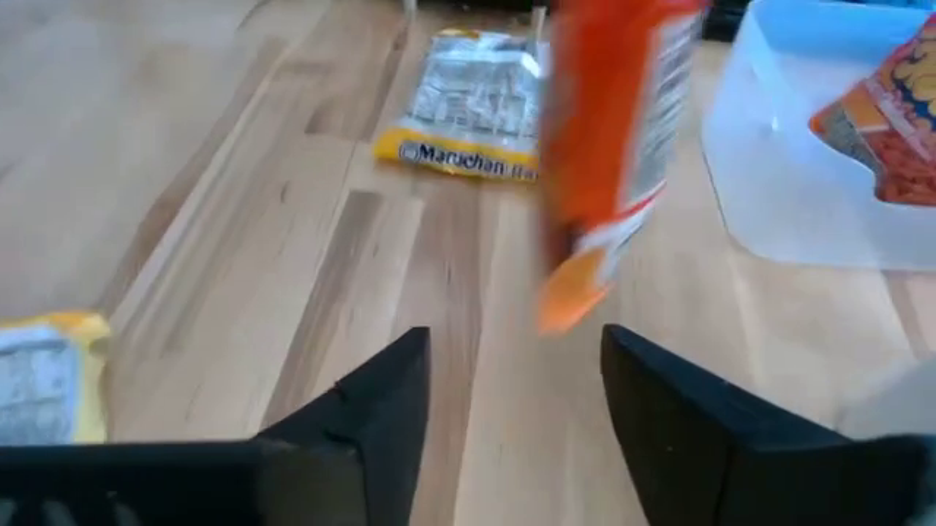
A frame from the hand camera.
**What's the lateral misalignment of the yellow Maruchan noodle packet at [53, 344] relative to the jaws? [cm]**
Left 18.4 centimeters

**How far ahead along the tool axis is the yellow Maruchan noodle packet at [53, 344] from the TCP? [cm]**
7.2 centimeters

